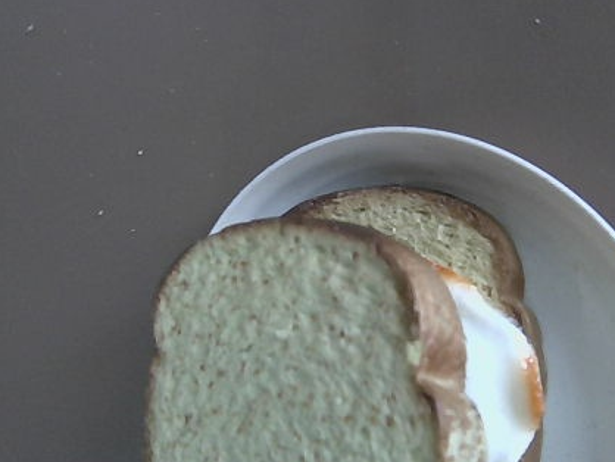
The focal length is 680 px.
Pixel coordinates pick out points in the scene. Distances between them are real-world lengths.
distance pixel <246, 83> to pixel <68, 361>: 7.2 inches.
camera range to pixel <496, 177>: 8.7 inches.
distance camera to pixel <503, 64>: 9.3 inches.
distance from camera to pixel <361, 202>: 9.7 inches.
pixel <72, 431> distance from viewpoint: 14.7 inches.
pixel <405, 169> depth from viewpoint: 9.6 inches.
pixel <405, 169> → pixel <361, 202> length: 0.8 inches.
